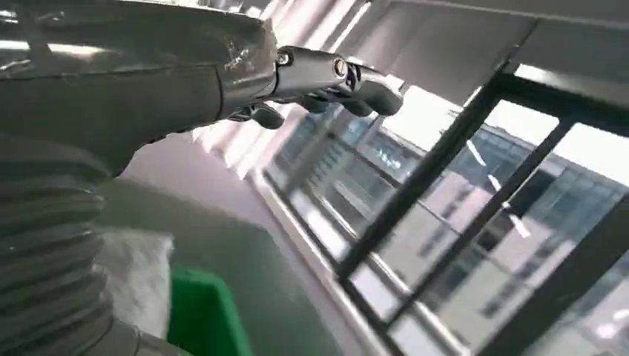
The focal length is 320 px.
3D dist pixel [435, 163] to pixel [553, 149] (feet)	2
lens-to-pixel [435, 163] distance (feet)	8
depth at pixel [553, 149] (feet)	7
